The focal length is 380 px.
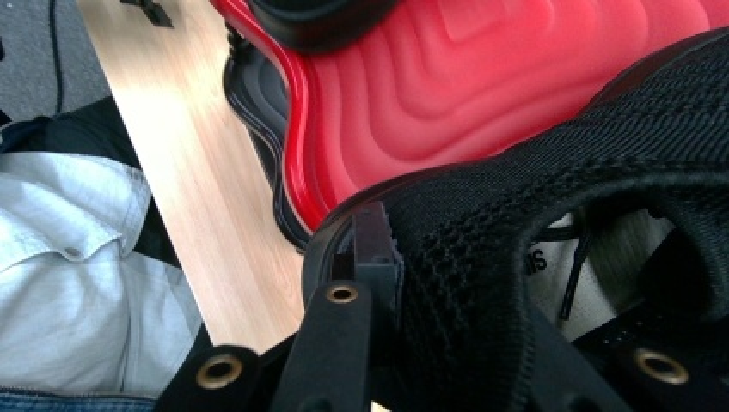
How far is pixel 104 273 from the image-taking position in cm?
48.2

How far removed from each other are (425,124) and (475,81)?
0.040 m

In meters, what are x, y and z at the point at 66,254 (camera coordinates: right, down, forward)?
(-0.354, 0.058, 0.441)

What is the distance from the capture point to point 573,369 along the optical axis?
52mm

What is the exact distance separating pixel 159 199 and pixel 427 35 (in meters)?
0.427

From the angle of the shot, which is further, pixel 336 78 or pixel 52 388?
pixel 52 388

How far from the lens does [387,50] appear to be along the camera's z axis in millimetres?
245

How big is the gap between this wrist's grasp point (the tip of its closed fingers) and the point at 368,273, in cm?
3.3

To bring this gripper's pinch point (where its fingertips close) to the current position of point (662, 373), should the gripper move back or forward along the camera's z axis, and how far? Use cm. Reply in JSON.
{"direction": "back", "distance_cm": 6.0}

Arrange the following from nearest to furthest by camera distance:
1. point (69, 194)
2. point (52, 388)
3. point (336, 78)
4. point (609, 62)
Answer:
point (609, 62) < point (336, 78) < point (52, 388) < point (69, 194)

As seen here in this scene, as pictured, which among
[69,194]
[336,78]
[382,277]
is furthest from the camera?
[69,194]

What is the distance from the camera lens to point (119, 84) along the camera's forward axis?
20.02 inches

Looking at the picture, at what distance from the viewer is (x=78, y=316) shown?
1.461 feet

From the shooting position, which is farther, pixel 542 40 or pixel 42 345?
pixel 42 345

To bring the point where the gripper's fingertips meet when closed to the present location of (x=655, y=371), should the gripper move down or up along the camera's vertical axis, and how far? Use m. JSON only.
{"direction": "down", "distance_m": 0.017}

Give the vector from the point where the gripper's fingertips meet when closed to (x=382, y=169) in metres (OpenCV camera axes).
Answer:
(0.003, -0.031, 0.134)

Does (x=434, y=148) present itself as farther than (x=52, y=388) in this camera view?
No

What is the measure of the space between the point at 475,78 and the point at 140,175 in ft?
1.749

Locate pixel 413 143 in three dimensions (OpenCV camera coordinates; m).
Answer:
(0.032, -0.040, 0.242)

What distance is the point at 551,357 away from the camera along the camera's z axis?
55 millimetres

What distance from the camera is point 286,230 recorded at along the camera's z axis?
0.447 m

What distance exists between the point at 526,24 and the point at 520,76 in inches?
1.23

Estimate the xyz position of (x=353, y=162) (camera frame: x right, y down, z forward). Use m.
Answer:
(-0.007, -0.029, 0.253)

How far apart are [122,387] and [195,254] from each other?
0.209 metres

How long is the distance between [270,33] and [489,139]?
152mm

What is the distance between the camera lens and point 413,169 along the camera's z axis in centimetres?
24.1

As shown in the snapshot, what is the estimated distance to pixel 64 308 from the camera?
435 millimetres
